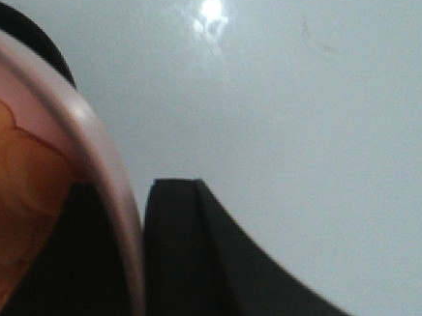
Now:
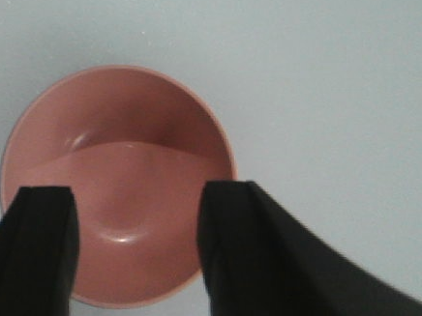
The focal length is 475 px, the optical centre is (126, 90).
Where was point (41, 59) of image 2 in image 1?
hidden
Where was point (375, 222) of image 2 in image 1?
out of view
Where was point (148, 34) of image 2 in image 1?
[397, 270]
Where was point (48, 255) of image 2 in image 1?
on the gripper
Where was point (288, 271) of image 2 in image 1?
on the gripper
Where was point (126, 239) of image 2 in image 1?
out of view
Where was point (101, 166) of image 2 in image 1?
out of view
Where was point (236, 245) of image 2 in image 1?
on the gripper
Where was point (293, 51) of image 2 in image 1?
out of view
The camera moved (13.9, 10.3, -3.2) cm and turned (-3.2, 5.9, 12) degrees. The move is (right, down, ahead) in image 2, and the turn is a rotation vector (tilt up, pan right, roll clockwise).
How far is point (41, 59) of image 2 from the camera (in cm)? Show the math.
Same point in image 1: hidden, so can't triangulate
Depth by eye: about 35.0 cm
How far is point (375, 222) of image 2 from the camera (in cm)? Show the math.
Same point in image 1: out of view, so can't triangulate
Depth by eye: about 31.7 cm
